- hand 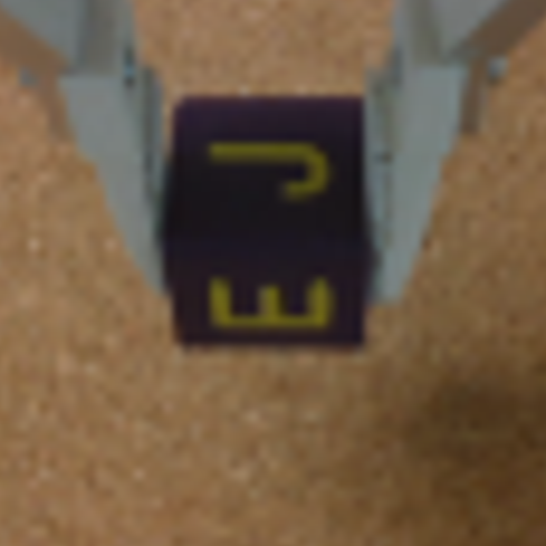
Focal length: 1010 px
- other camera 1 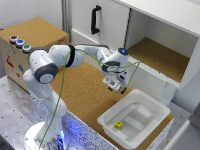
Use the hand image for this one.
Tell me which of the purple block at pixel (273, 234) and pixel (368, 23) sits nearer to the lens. the purple block at pixel (273, 234)
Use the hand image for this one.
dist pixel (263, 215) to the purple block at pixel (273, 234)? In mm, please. 4mm
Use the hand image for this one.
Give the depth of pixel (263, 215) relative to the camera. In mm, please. 176mm
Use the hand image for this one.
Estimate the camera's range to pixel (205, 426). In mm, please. 268mm
